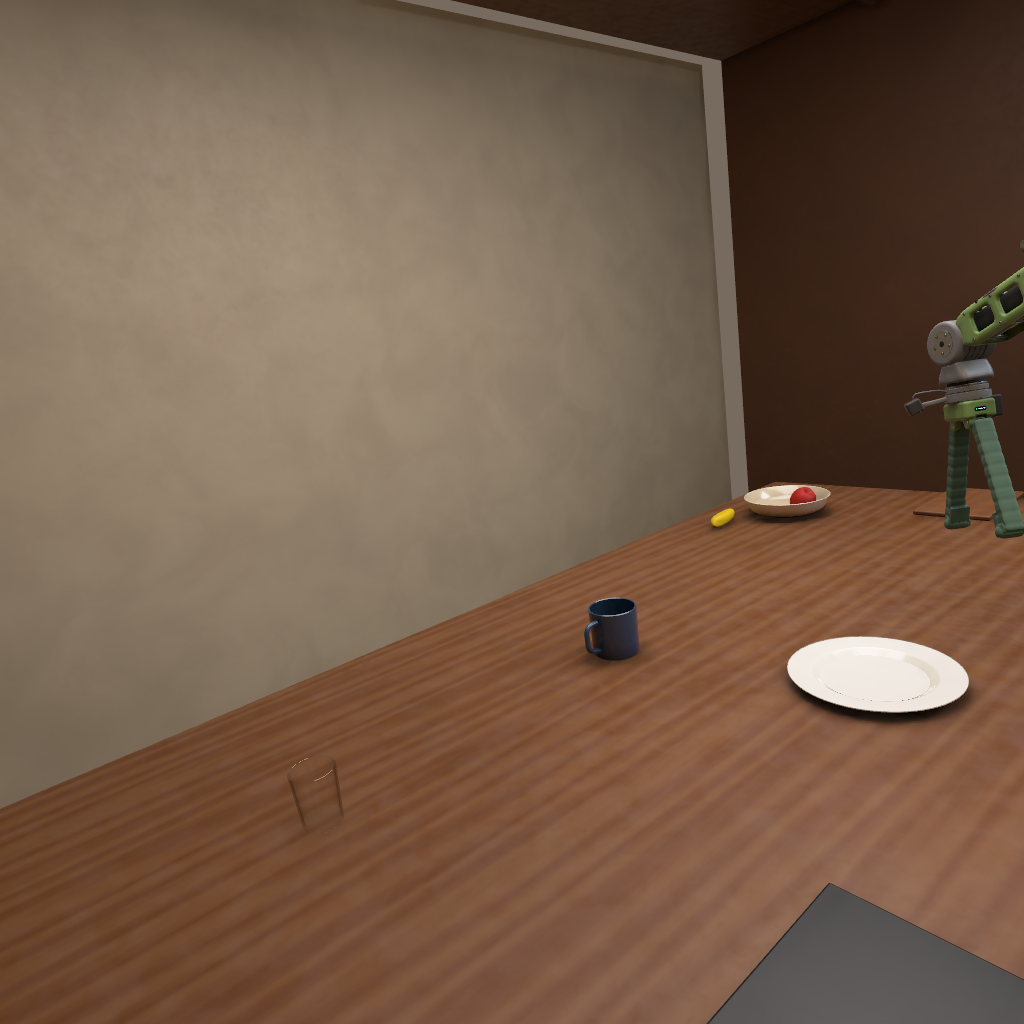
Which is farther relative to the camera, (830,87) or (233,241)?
(830,87)

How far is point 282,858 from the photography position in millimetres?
1000

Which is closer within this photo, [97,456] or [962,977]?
[962,977]

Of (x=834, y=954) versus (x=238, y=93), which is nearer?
(x=834, y=954)

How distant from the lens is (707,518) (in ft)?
7.783

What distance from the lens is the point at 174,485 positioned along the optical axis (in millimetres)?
2667

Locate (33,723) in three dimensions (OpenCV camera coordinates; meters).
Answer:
(-1.645, 0.727, 2.448)

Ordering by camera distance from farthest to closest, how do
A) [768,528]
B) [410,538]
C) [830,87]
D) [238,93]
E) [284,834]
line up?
1. [830,87]
2. [410,538]
3. [238,93]
4. [768,528]
5. [284,834]

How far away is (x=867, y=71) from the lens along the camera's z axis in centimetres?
362.0

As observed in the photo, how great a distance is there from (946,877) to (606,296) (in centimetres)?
361.6

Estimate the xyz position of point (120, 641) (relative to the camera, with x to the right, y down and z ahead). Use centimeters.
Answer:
(-142.9, 47.3, 259.8)

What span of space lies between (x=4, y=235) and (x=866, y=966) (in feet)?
9.361

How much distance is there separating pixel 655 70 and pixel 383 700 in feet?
13.552

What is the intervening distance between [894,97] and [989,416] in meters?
3.240

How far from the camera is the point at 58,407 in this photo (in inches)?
94.91

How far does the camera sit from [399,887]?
91.4 cm

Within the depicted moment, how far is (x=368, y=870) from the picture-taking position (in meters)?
0.952

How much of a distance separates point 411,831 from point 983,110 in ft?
13.131

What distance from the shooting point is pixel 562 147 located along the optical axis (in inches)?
146.70

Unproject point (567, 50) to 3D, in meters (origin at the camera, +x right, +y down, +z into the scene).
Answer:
(0.288, -2.391, 3.688)

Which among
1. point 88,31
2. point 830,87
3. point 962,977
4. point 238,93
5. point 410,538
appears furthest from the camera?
point 830,87

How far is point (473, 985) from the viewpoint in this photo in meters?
0.758

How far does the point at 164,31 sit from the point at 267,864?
280.4 cm
